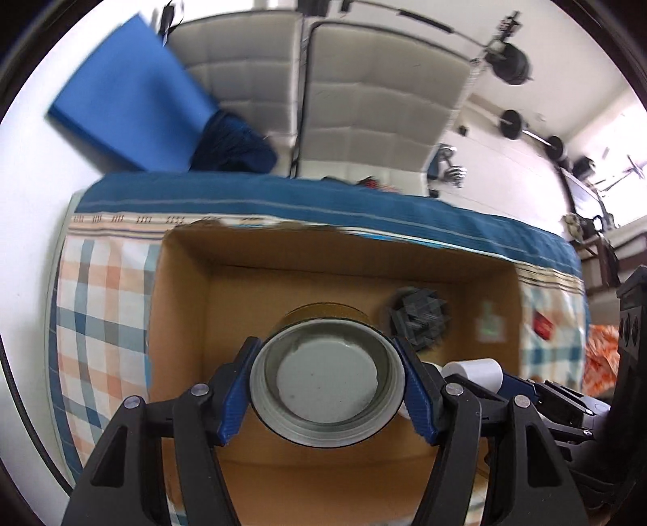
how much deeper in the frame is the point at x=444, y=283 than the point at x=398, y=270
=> About 4.5 centimeters
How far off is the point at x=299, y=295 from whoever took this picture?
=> About 27.7 centimeters
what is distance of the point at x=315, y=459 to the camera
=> About 24.0 centimeters
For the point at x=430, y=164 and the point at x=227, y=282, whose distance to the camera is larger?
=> The point at x=430, y=164
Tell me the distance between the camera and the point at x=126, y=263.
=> About 25.4 centimeters
